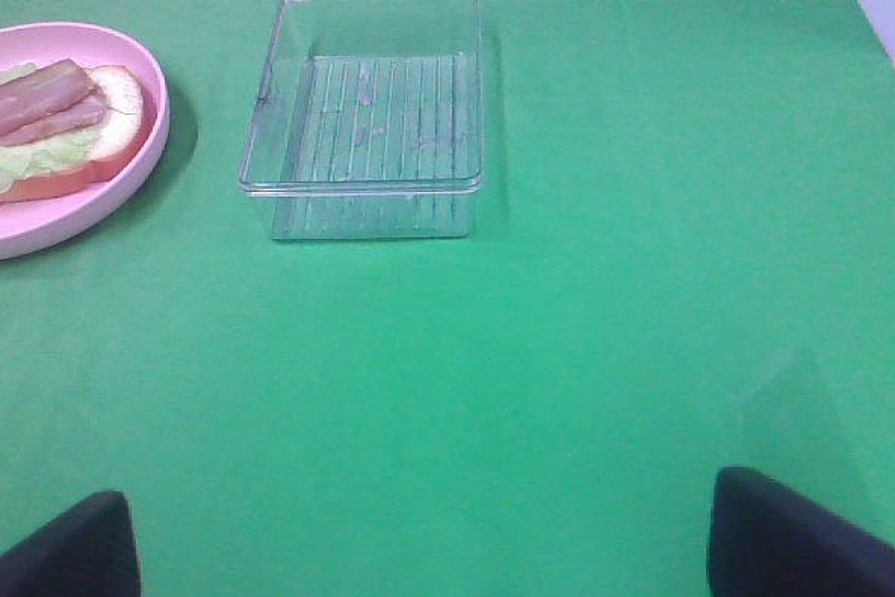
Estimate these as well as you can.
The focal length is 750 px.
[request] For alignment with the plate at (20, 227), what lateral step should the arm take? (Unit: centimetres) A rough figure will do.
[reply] Left: 23 cm.
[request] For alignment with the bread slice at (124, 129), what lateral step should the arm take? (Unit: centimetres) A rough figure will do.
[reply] Left: 17 cm.
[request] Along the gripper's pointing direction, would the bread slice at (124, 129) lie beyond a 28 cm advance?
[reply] Yes.
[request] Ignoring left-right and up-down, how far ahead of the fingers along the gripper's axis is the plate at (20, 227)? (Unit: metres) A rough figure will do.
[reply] 0.35 m.
